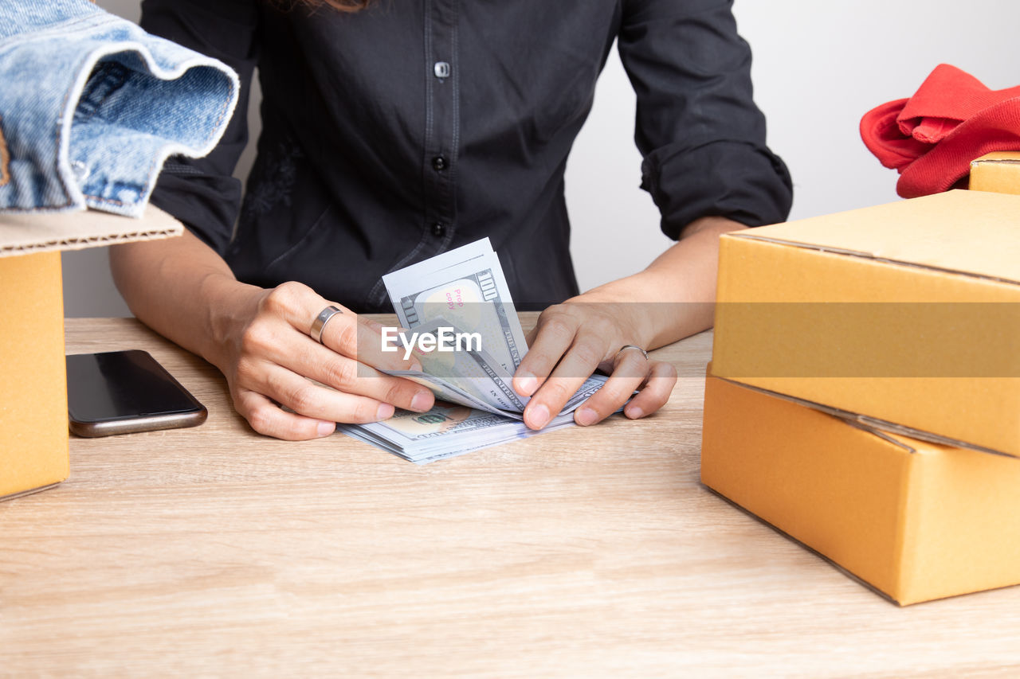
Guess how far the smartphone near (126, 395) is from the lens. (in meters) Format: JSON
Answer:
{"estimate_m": 0.670}
